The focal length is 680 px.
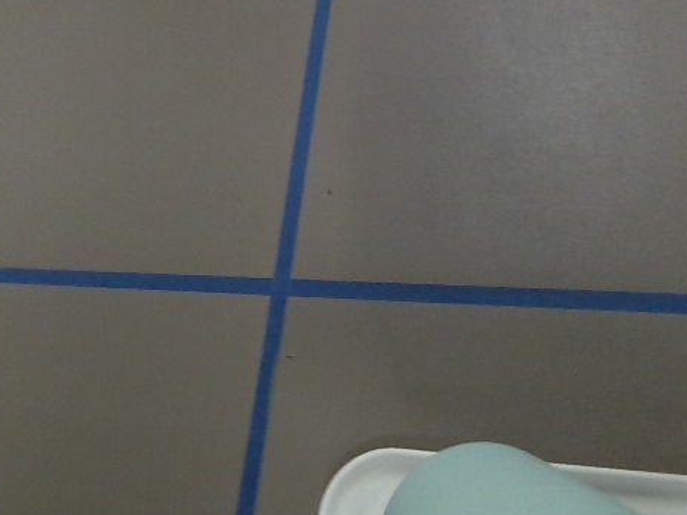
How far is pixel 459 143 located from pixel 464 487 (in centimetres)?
26.1

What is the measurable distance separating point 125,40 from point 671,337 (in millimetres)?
382

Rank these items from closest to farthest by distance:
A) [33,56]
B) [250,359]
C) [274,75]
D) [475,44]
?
1. [250,359]
2. [475,44]
3. [274,75]
4. [33,56]

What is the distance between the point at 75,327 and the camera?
0.406m

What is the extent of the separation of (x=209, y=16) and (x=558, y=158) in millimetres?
244

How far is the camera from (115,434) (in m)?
0.380

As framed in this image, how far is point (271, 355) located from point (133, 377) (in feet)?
0.276

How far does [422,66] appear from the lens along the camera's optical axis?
403 millimetres

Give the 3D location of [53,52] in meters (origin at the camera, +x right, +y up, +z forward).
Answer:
(-0.202, 0.143, 0.473)

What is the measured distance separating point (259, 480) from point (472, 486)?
0.739 feet

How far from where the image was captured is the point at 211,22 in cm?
44.8

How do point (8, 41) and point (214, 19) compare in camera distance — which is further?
point (8, 41)

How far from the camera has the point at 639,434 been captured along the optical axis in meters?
0.320

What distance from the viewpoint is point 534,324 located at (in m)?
0.346

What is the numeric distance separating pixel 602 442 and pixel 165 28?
0.367m

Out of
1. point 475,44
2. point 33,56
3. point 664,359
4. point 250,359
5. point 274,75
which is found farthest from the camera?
point 33,56

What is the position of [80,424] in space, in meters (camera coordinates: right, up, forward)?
(-0.152, -0.096, 0.387)

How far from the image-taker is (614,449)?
321mm

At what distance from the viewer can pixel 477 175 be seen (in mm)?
375

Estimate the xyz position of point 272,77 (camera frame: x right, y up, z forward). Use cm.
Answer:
(-4.4, 11.3, 42.5)

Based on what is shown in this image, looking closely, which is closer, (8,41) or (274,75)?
(274,75)

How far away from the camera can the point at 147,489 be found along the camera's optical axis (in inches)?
14.44

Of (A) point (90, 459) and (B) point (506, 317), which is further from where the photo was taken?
(A) point (90, 459)
